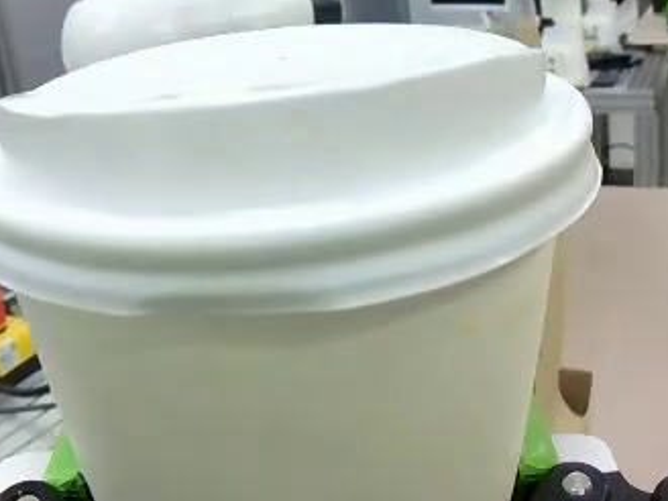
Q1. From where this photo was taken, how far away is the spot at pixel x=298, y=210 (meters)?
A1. 0.066

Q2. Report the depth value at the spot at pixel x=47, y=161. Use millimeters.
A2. 71

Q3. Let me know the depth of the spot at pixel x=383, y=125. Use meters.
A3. 0.066

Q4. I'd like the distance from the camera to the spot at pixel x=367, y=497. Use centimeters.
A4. 8.3

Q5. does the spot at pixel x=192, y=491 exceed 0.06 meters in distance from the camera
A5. yes

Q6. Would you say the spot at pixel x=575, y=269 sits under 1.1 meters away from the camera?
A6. yes

